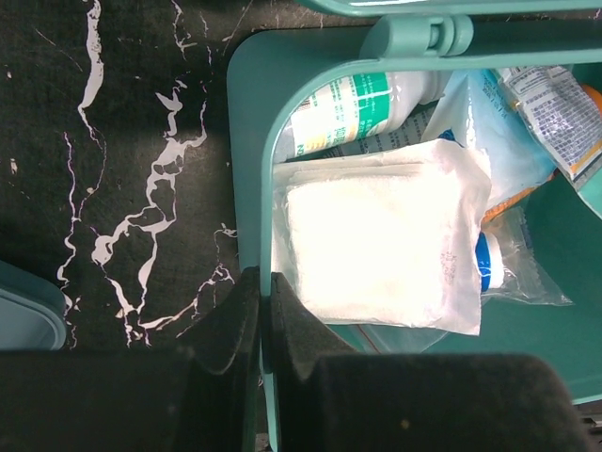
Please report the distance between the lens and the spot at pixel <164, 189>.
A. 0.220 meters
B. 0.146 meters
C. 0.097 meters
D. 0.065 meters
A
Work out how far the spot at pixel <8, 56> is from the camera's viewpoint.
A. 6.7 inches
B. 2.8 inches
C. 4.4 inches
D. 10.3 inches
A
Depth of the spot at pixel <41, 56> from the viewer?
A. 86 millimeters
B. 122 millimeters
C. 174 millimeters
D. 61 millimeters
C
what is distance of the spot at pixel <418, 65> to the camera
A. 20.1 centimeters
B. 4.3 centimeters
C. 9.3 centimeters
C
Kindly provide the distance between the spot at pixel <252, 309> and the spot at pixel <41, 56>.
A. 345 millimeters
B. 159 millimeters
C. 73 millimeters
B
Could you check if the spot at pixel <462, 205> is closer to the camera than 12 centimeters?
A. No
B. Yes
A
